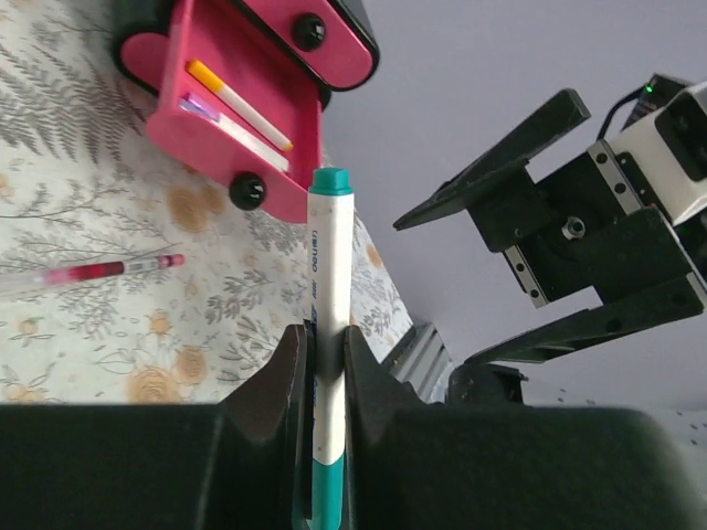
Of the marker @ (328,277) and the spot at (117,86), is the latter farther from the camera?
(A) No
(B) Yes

B

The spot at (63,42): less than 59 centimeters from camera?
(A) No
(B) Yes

B

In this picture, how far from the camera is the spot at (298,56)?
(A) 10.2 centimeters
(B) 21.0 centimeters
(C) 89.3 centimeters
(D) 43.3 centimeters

D

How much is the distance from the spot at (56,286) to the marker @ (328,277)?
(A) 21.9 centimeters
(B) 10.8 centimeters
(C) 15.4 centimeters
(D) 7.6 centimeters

A

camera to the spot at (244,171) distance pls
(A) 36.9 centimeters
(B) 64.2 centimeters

A

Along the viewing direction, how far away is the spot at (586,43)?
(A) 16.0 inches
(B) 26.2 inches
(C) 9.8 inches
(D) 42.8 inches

B

